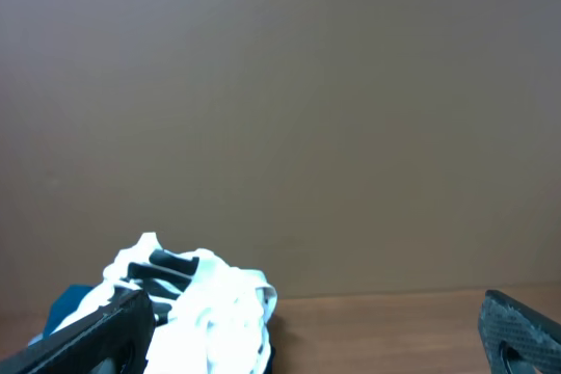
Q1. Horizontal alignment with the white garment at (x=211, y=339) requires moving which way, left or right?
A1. Left.

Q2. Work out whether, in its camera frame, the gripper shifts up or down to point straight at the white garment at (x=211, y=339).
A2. Down.

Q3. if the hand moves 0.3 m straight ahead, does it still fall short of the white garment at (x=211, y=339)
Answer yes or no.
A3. No.

